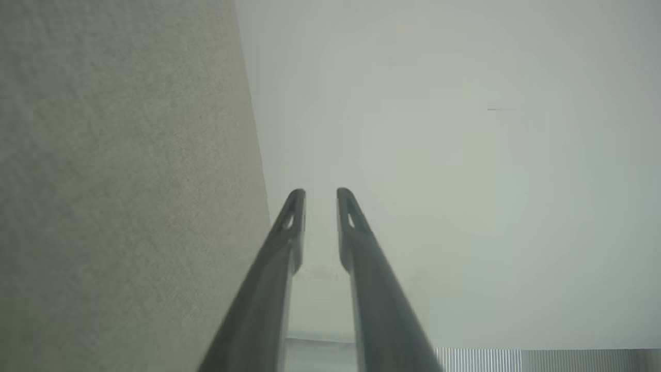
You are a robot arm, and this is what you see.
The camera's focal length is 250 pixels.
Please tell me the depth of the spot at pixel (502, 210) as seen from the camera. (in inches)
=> 28.3 inches
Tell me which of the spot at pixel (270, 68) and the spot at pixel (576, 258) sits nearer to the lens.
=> the spot at pixel (270, 68)
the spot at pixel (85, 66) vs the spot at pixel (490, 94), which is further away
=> the spot at pixel (490, 94)
